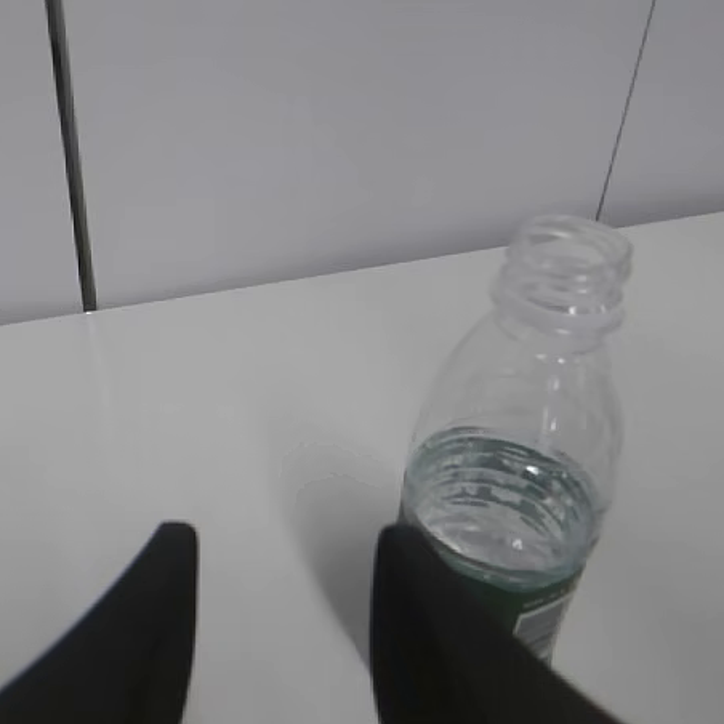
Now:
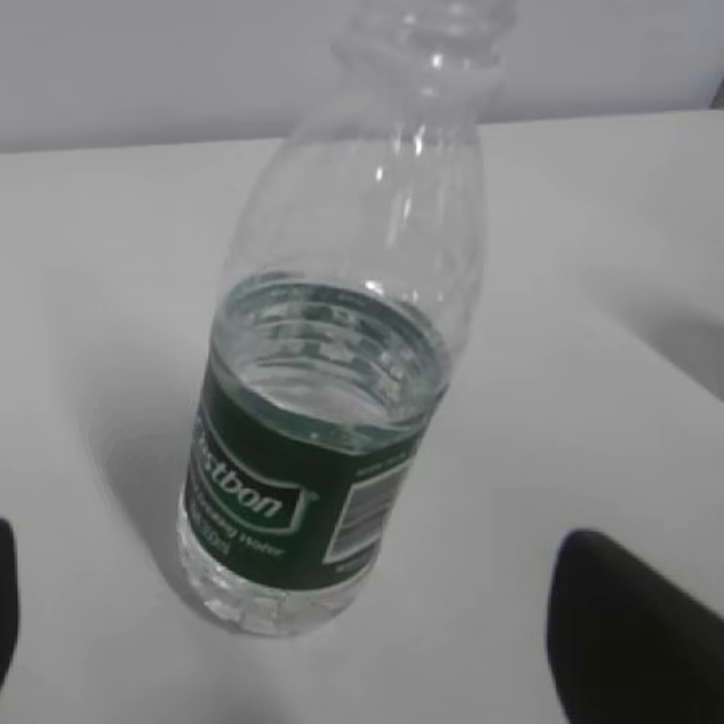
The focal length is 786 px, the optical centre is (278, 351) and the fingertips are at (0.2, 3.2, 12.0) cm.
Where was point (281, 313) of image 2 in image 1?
[458, 462]
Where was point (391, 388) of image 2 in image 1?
[554, 527]
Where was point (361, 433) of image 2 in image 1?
[525, 576]
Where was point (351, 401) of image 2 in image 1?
[519, 538]
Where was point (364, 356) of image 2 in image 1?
[530, 498]
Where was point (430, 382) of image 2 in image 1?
[586, 529]
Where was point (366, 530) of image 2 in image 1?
[535, 649]
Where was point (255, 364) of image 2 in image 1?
[436, 505]
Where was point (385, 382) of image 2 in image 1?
[549, 521]
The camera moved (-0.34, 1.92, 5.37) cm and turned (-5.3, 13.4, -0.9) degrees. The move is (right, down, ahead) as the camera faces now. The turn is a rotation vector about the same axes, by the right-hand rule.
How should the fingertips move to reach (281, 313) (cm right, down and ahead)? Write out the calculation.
Same point in image 1: (458, 462)
Lens distortion: small
With the camera's turn undone = (458, 462) rotated by (5.3, -13.4, 0.9) degrees = (269, 388)
Shift in y = 388 - 313 = 75 px
Pixels from centre = 388 - 351 = 37 px
Depth = (focal length * move down - pixels from centre * move ahead) / shift = (786 * 1.92 - 37 * 5.37) / 75 = (1509.12 - 198.69) / 75 = 1310.43 / 75 = 17.5 cm
Right of the camera = (x - centre x) * depth / focal length = (281 - 278) * 17.5 / 786 = 0.1 cm
Down from the camera = (y - centre y) * depth / focal length = (313 - 351) * 17.5 / 786 = -0.8 cm
From the fingertips = (right, down, depth) - fingertips = (0.1, -0.8, 17.5) - (0.2, 3.2, 12.0) = (-0.1, -4.0, 5.5) cm
Between the fingers? no
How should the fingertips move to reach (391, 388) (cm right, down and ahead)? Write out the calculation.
Same point in image 1: (554, 527)
Lens distortion: small
With the camera's turn undone = (554, 527) rotated by (5.3, -13.4, 0.9) degrees = (355, 447)
Shift in y = 447 - 388 = 59 px
Pixels from centre = 447 - 351 = 96 px
Depth = (focal length * move down - pixels from centre * move ahead) / shift = (786 * 1.92 - 96 * 5.37) / 59 = (1509.12 - 515.52) / 59 = 993.6 / 59 = 16.8 cm
Right of the camera = (x - centre x) * depth / focal length = (391 - 278) * 16.8 / 786 = 2.4 cm
Down from the camera = (y - centre y) * depth / focal length = (388 - 351) * 16.8 / 786 = 0.8 cm
From the fingertips = (right, down, depth) - fingertips = (2.4, 0.8, 16.8) - (0.2, 3.2, 12.0) = (2.2, -2.4, 4.8) cm
Between the fingers? no
